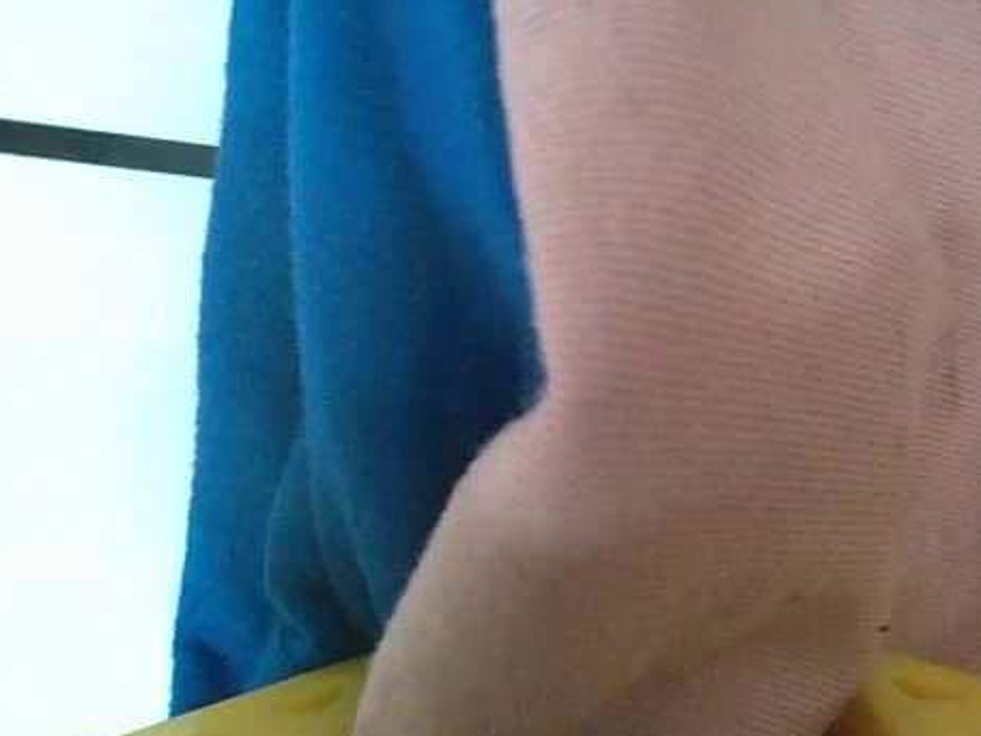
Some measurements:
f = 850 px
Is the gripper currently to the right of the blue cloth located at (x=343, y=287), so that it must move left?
yes

